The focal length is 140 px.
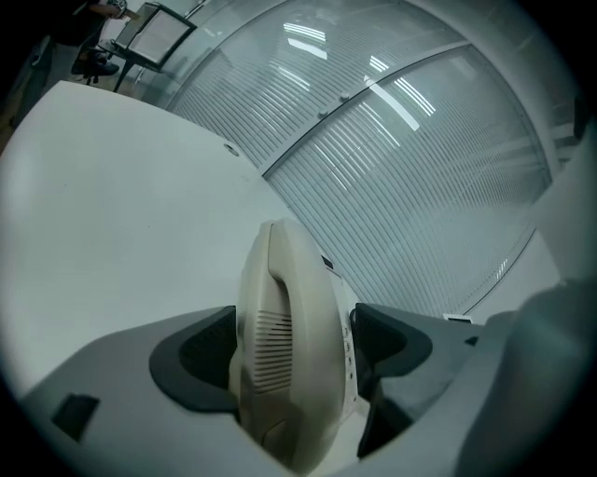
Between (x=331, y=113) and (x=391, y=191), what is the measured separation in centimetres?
36.3

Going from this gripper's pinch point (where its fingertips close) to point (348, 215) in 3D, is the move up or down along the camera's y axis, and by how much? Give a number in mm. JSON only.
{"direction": "up", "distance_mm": 135}

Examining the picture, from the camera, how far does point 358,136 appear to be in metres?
0.431

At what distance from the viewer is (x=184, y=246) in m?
0.126

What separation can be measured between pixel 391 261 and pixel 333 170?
413mm

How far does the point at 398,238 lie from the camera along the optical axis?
466 millimetres

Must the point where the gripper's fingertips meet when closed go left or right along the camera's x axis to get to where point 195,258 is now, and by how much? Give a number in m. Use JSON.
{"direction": "left", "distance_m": 0.119}

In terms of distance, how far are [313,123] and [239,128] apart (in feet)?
1.108

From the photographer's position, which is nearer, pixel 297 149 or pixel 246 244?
pixel 246 244

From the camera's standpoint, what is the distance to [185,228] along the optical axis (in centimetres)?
13.9

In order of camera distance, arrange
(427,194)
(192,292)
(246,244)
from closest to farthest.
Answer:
1. (192,292)
2. (246,244)
3. (427,194)

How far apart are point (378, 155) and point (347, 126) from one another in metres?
0.159

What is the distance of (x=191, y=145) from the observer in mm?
238

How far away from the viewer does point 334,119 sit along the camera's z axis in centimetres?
43.4

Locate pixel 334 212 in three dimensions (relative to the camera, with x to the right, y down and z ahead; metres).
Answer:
(0.131, -0.093, 0.509)

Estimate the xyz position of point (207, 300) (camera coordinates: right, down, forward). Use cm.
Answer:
(-8.8, 6.1, 11.5)

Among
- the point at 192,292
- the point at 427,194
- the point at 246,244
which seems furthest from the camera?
the point at 427,194

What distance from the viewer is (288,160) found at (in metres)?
0.509

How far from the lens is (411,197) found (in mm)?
427

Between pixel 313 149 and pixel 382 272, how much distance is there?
0.547m

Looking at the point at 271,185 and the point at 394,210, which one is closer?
the point at 394,210

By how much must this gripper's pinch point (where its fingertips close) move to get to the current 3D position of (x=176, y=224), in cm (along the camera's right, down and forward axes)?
(-14.8, -6.8, 2.1)

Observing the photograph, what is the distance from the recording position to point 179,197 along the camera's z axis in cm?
15.3

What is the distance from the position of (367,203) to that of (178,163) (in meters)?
0.542

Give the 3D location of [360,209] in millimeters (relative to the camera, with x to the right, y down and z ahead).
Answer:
(224, -105, 484)

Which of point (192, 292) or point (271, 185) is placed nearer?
point (192, 292)

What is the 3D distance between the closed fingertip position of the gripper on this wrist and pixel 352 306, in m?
0.388
